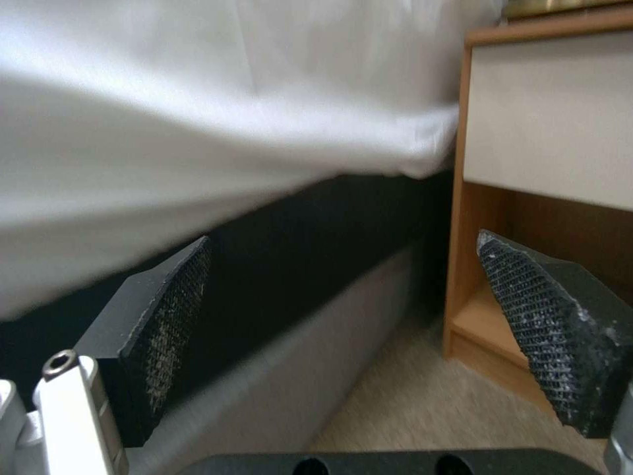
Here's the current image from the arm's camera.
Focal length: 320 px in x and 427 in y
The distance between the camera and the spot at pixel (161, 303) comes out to 8.4 centimeters.
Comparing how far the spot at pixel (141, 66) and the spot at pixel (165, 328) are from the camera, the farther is the spot at pixel (141, 66).
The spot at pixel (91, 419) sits 6.0 centimeters from the camera.
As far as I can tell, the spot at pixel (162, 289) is 8.6 centimeters from the camera.
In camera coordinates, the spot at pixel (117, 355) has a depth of 6.8 centimeters.
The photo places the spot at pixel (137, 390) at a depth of 7.4 centimeters.
